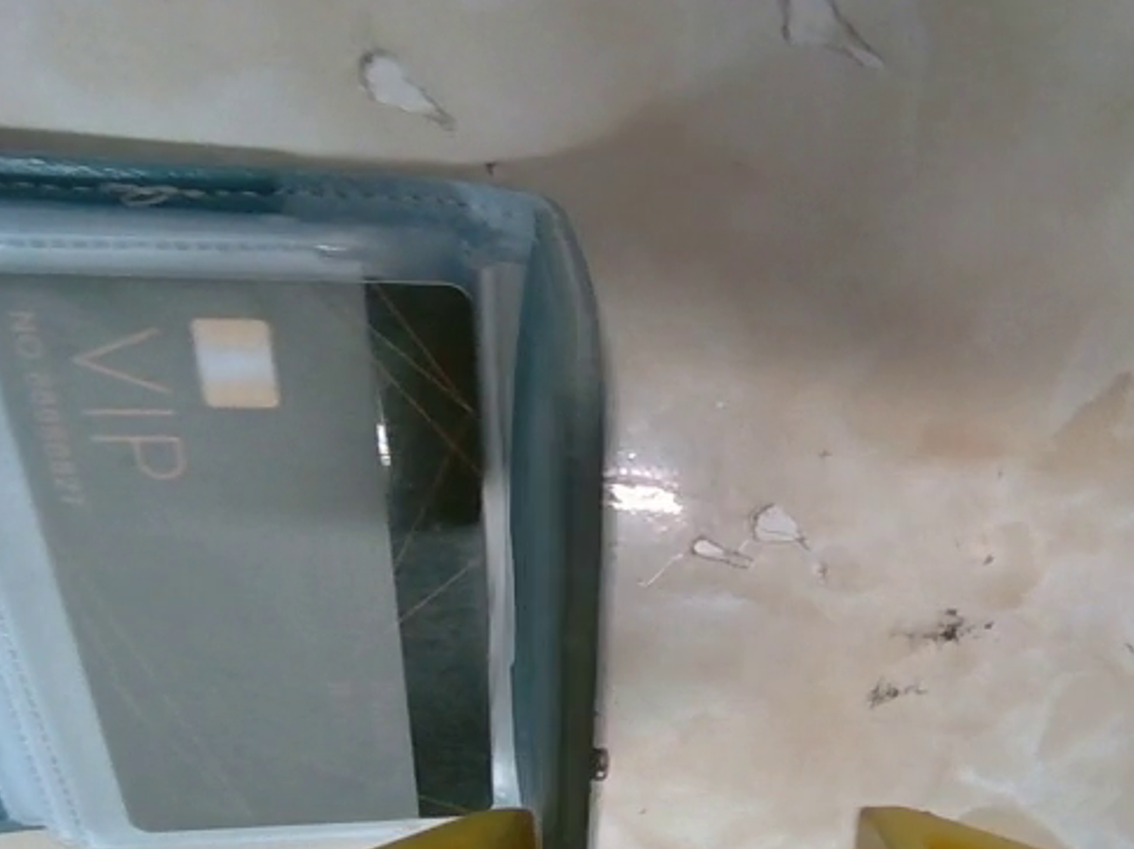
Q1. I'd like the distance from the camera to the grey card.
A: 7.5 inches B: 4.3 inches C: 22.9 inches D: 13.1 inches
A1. B

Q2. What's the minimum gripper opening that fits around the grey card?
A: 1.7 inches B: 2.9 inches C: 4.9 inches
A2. A

